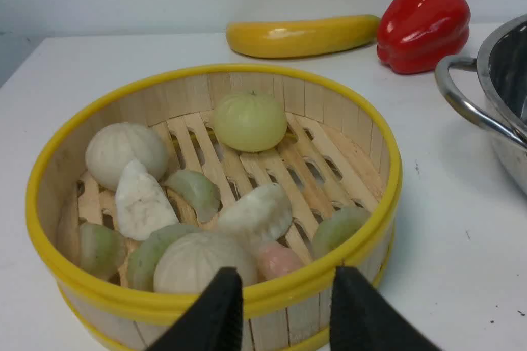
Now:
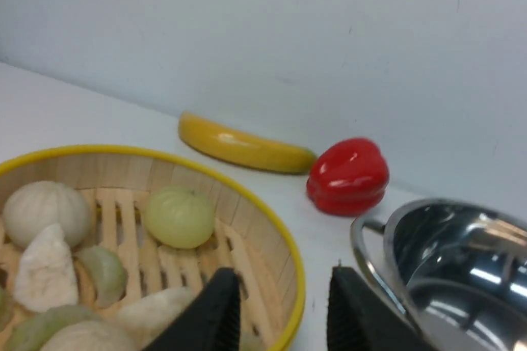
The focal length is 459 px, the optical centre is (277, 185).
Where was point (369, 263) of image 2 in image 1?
[466, 102]
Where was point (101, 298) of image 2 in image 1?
[200, 215]
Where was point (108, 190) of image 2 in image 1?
[177, 119]
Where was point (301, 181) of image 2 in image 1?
[371, 50]
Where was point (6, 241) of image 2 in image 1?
[101, 190]
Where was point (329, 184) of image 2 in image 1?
[402, 41]
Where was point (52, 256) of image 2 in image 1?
[141, 189]
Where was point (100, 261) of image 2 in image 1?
[187, 182]
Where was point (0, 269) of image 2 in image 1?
[104, 215]
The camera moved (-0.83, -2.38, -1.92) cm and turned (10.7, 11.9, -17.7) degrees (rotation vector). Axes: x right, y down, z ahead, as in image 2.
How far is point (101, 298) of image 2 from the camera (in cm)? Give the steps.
Same point in image 1: (200, 215)
Lens distortion: small
Without the rotation = (200, 215) rotated by (-10.7, -11.9, 17.7) degrees = (75, 264)
Shift in y = 264 - 298 = -34 px
Pixels from centre = 264 - 185 = 79 px
Depth = (focal length · move down - pixels from centre · move ahead) / shift = (459 · (-2.38) - 79 · (-1.92)) / (-34) = (-1092.42 - (-151.68)) / (-34) = -940.74 / (-34) = 27.7 cm
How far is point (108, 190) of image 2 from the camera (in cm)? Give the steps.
Same point in image 1: (177, 119)
Lens distortion: small
Without the rotation = (177, 119) rotated by (-10.7, -11.9, 17.7) degrees = (88, 159)
Shift in y = 159 - 190 = -31 px
Pixels from centre = 159 - 185 = -26 px
Depth = (focal length · move down - pixels from centre · move ahead) / shift = (459 · (-2.38) - (-26) · (-1.92)) / (-31) = (-1092.42 - 49.92) / (-31) = -1142.34 / (-31) = 36.8 cm
